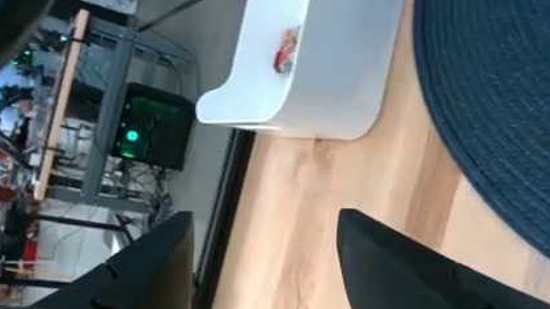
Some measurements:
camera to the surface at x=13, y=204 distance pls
104.3in.
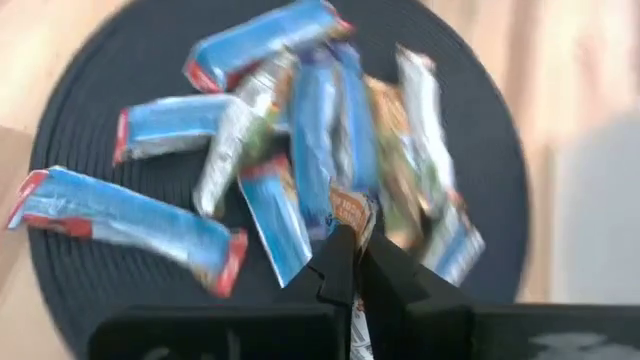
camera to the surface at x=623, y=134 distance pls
10.2in.
